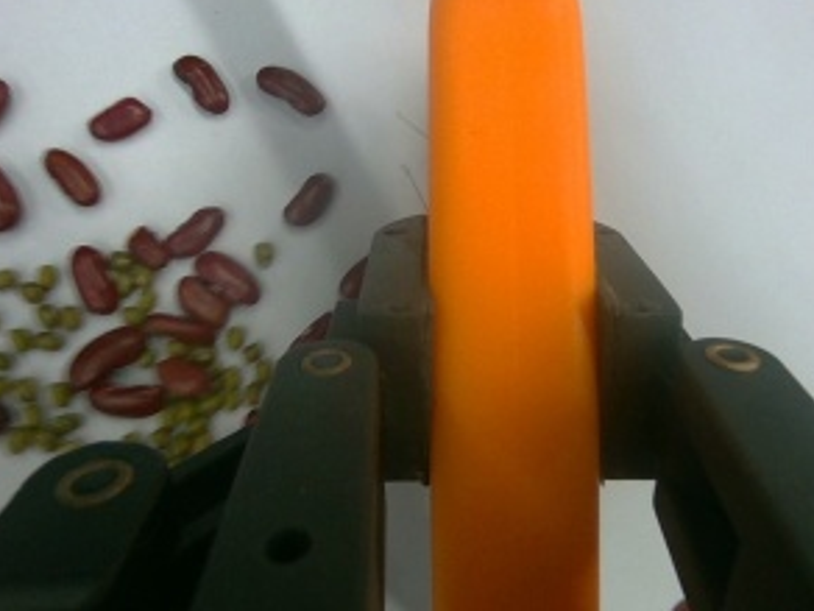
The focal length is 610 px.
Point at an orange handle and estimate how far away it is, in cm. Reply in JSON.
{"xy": [511, 272], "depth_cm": 6.5}
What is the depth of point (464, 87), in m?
0.069
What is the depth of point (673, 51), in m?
0.195
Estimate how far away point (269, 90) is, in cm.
15.0
